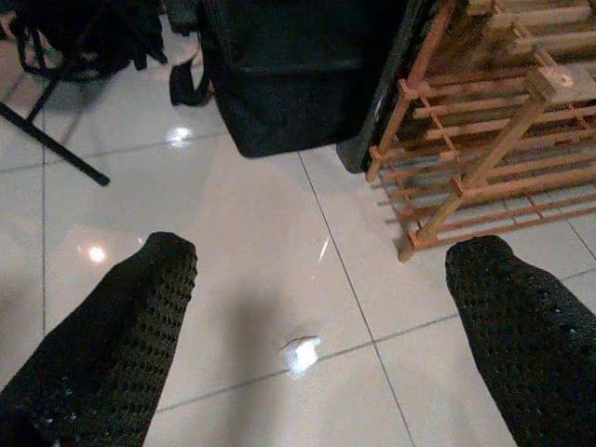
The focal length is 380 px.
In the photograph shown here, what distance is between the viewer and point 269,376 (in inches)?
25.26

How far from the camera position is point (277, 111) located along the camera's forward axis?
2.486 feet

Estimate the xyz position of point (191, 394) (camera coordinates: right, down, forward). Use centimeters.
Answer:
(-17.6, 28.8, 61.9)

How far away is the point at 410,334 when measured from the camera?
2.278 feet

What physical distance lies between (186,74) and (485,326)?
980 millimetres

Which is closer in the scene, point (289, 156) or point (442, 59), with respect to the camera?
point (442, 59)

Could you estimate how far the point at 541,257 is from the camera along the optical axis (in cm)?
78.1

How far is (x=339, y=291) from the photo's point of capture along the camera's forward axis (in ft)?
2.380

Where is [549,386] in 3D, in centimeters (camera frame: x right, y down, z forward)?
(4.3, 2.9, 6.4)

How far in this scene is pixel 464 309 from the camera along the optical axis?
9.2 cm

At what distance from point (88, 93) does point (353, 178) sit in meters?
0.662

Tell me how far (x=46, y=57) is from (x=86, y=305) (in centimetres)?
108.6

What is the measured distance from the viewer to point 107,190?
2.587 feet

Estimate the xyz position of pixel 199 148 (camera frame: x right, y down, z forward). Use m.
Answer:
(-0.224, -0.160, 0.859)

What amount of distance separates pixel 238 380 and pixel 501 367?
0.624 metres

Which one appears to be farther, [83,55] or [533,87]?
[83,55]

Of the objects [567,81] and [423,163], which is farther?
[423,163]

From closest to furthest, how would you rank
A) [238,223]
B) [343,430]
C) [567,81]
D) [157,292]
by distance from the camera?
[157,292], [567,81], [343,430], [238,223]

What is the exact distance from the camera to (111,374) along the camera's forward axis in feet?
0.201

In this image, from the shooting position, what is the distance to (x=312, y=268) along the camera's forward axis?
0.745 meters

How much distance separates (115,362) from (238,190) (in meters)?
0.769

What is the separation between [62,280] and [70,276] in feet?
0.046

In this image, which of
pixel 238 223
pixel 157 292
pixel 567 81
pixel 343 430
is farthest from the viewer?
pixel 238 223
